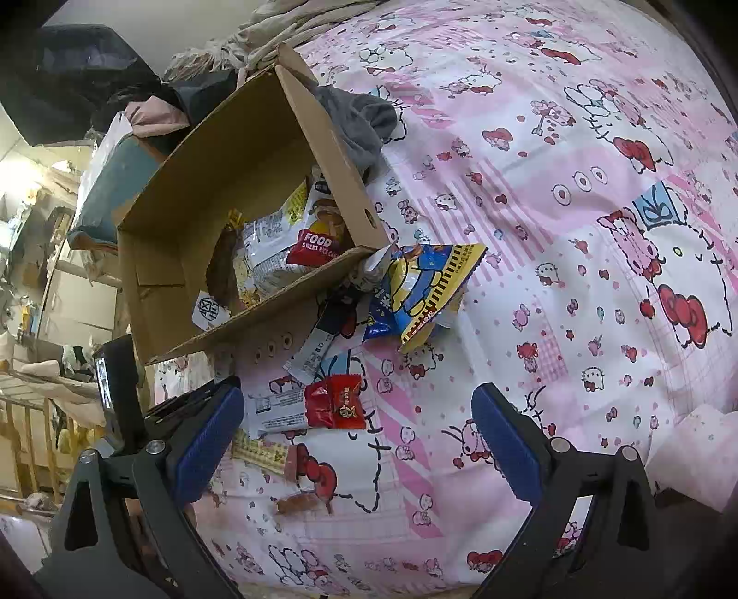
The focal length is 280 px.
Depth of the box @ (x=193, y=194) minus depth of the red candy @ (x=339, y=401)?
A: 2.9 cm B: 6.0 cm C: 0.6 cm D: 1.4 cm
B
Between the grey cloth @ (x=364, y=124) and the blue-yellow bag @ (x=425, y=286), what's the distance?
A: 71.6 cm B: 38.0 cm C: 20.1 cm
C
distance from camera to the silver-white wrapper @ (x=276, y=409)?
A: 24.3 cm B: 15.7 cm
A
the camera and the blue-yellow bag @ (x=425, y=286) less than 10 cm apart?
A: No B: Yes
A
Give me the depth of point (x=366, y=195).
A: 5.7 cm B: 23.4 cm C: 14.6 cm D: 9.1 cm
B
How far away does the small brown snack @ (x=300, y=502) sit from the point where this was shot?
A: 13.2 cm B: 5.1 cm C: 21.2 cm D: 8.2 cm
C
what is distance between the box @ (x=193, y=194) and the silver-white wrapper @ (x=276, y=409)
A: 18.2 cm B: 38.4 cm C: 12.5 cm D: 26.5 cm
D
please estimate depth for the grey cloth @ (x=364, y=124)
A: 120.8 cm B: 25.7 cm C: 55.7 cm D: 11.9 cm
B
